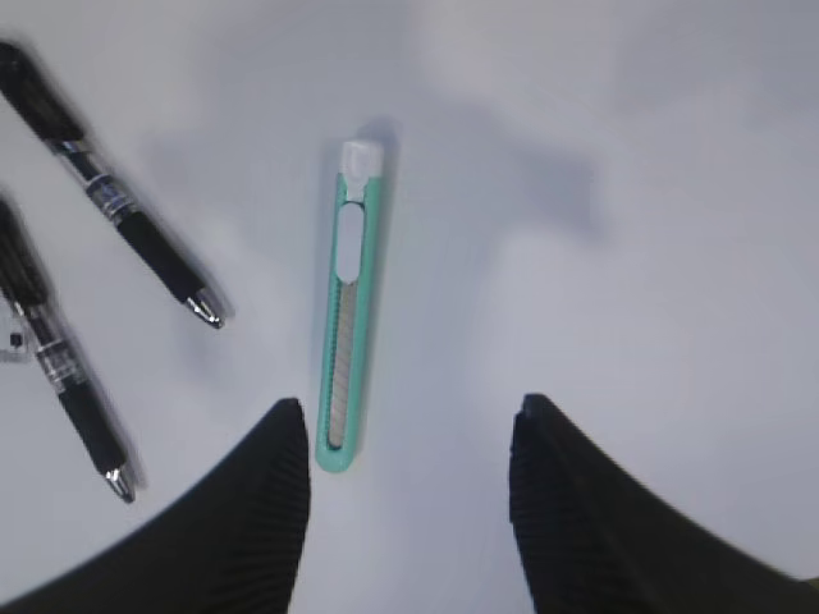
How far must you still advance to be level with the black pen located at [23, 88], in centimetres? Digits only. 15.2
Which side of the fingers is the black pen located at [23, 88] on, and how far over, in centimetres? left: 14.1
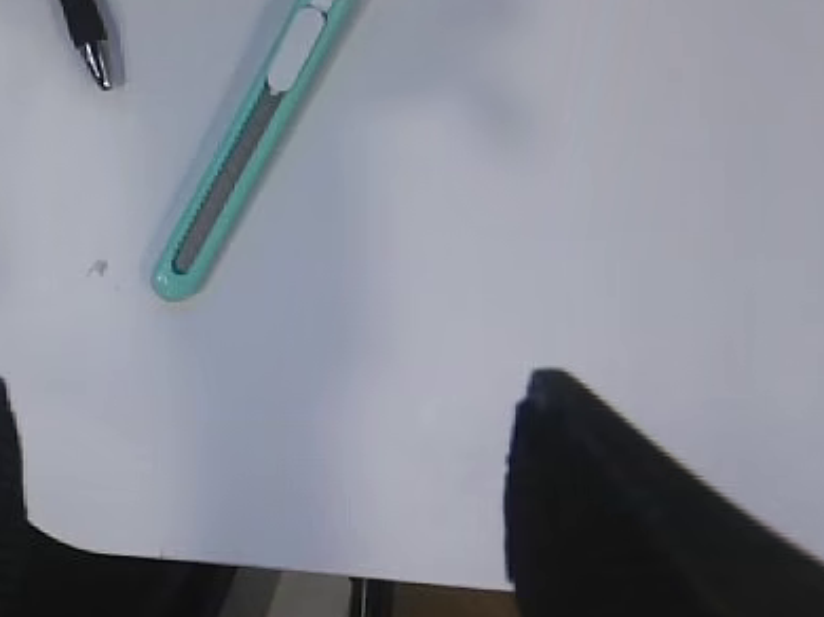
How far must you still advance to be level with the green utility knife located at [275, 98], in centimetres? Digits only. 21.3
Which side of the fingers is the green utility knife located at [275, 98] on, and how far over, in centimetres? right: 0.9
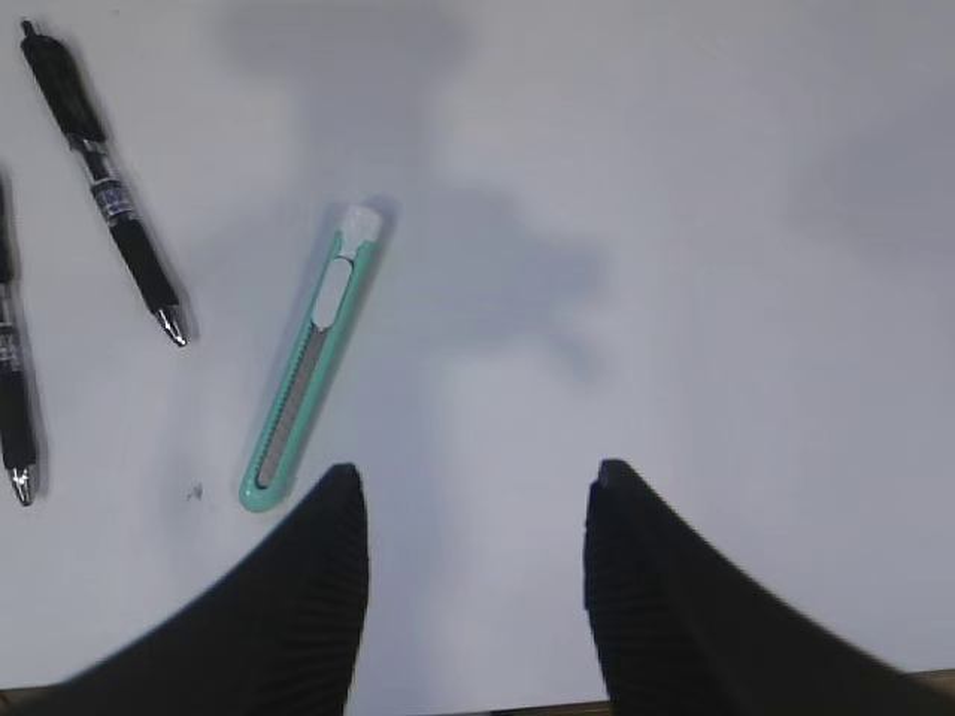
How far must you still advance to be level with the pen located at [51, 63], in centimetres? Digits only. 21.9
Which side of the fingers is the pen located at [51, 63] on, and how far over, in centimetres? left: 16.5
